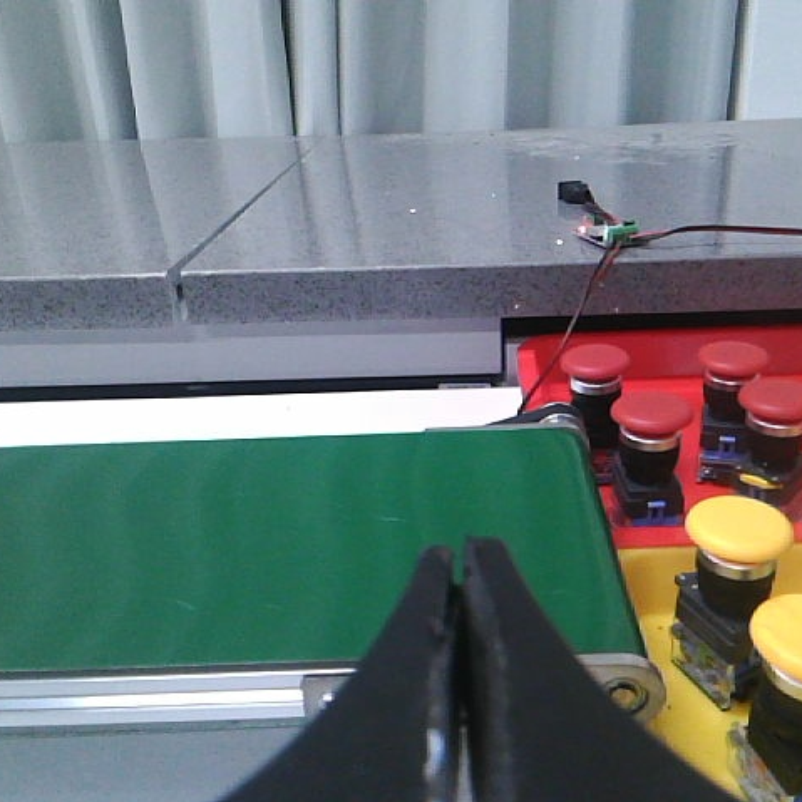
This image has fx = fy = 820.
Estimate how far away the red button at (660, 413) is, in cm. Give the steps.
Actual span ≈ 3.7 cm
Edge pixels: (611, 413), (692, 413)
Apparent span = 692 - 611 = 81 px
Depth = focal length * actual span / apparent span = 820 * 3.7 / 81 = 37.5 cm
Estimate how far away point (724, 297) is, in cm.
56.3
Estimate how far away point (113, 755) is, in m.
0.290
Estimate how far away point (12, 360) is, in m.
0.607
